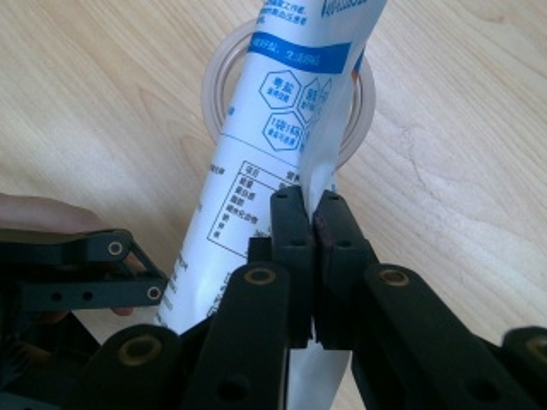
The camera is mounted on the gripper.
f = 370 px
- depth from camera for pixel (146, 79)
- I'd say 0.263 meters.
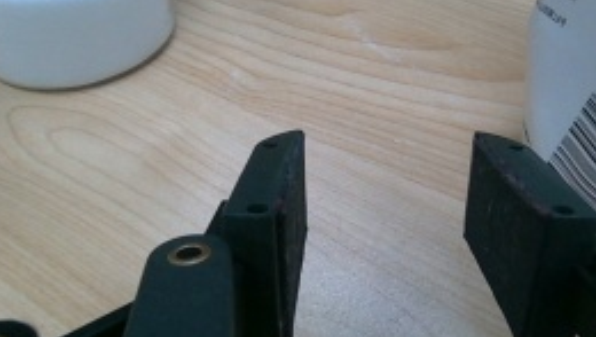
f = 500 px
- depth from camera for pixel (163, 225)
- I'd say 0.154 meters.
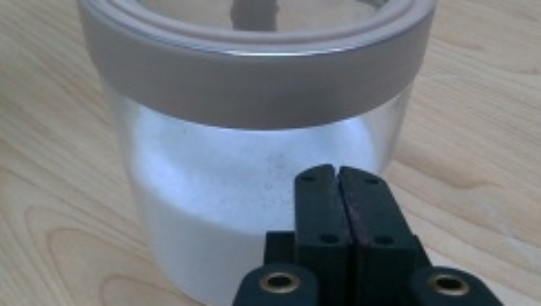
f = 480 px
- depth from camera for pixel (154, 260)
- I'd say 0.160 meters.
